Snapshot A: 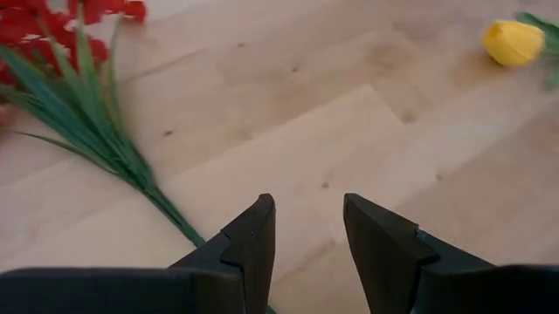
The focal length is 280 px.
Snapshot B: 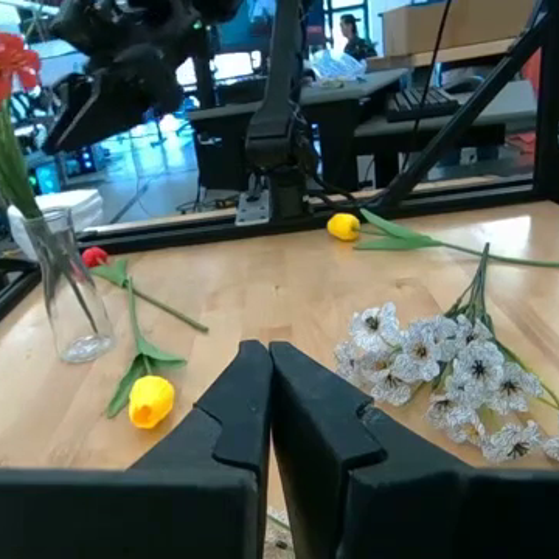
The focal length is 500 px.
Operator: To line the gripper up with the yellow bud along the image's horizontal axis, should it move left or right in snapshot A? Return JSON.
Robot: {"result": "right"}
